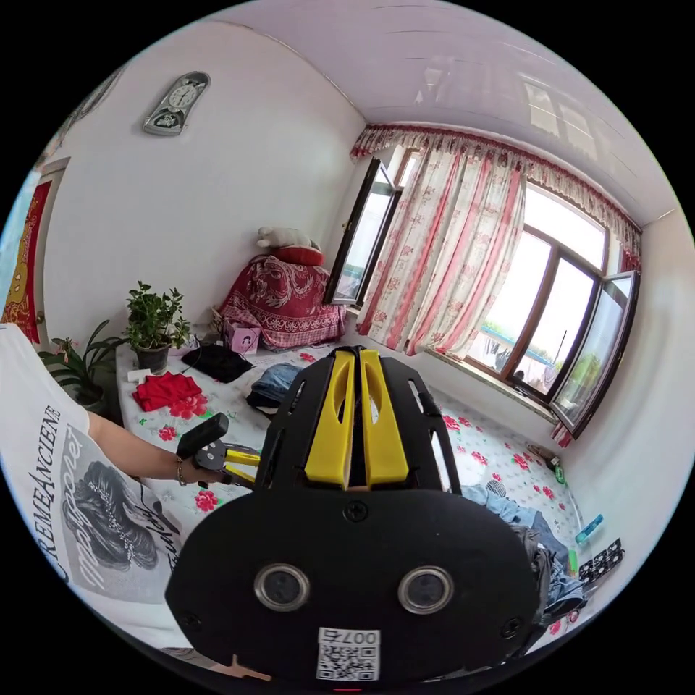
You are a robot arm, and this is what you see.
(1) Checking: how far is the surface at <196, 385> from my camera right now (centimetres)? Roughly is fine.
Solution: 91 cm
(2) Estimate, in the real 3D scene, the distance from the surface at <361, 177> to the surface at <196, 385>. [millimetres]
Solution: 2620 mm
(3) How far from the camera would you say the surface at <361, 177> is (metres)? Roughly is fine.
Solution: 1.85 m
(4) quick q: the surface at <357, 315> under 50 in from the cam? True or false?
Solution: false
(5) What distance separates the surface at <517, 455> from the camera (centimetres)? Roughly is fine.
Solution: 133 cm
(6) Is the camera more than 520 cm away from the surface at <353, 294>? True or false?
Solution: false
